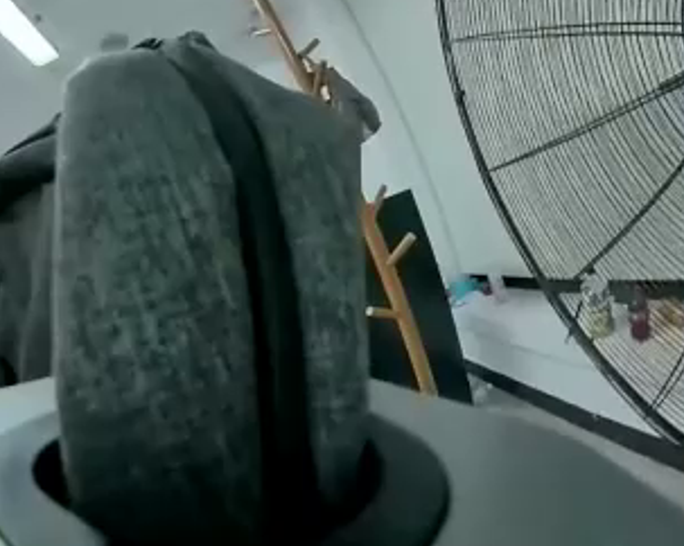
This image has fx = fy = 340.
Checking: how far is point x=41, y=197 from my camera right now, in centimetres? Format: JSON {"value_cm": 15.5}
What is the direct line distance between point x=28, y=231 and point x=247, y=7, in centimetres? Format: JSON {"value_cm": 306.7}
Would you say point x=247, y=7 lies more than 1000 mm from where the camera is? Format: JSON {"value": true}
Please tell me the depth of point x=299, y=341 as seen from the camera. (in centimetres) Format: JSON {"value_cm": 7.0}
